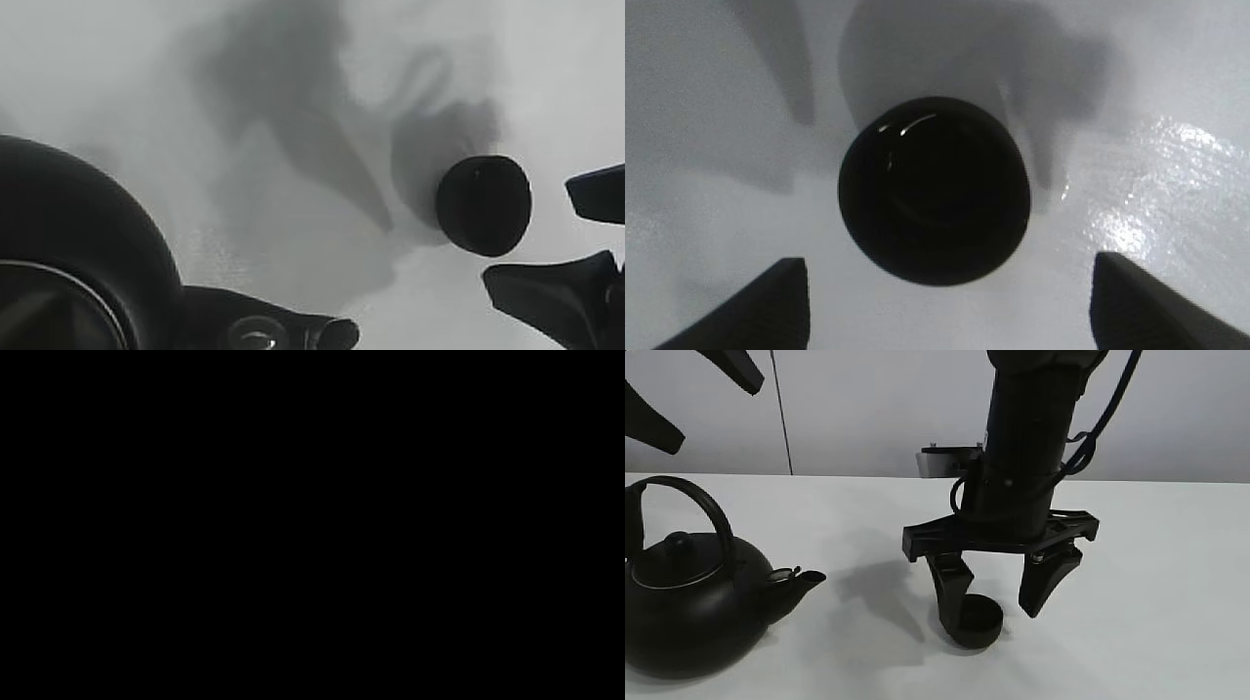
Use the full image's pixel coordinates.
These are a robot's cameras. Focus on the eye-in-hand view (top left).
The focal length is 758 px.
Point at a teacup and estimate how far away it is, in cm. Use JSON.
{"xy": [484, 204], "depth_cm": 37.8}
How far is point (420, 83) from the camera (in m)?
0.389
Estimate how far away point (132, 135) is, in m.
0.309
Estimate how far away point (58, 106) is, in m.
0.292
